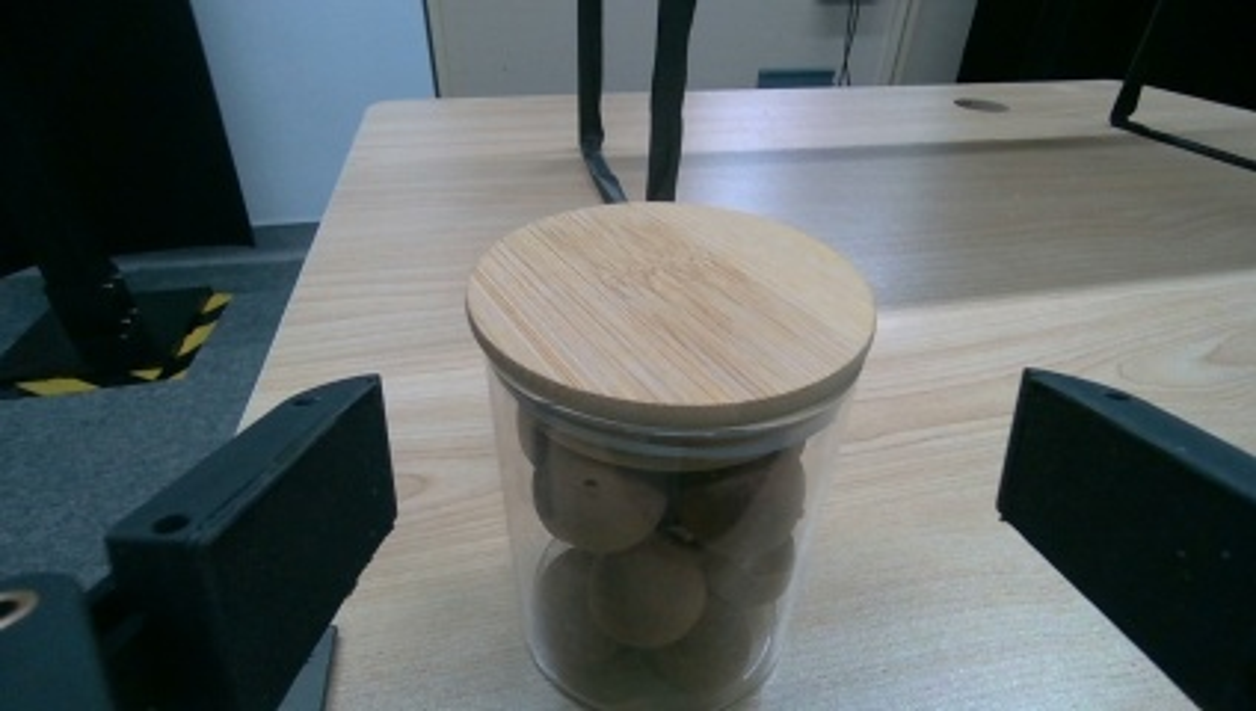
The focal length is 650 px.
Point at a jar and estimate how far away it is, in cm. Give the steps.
Location: (673, 321)
Endpoints: (499, 456), (833, 456)
Span in pixels = 833 − 499 = 334 px
True span ≈ 5.6 cm
Depth = focal length × true span / span in pixels = 650 × 5.6 / 334 = 10.9 cm
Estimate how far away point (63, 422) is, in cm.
110.4
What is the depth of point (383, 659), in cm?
14.4
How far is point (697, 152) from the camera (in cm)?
44.6
